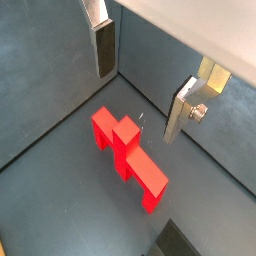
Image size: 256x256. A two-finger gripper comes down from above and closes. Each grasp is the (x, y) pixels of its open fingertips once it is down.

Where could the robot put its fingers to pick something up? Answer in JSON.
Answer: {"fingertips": [[104, 152], [147, 145]]}

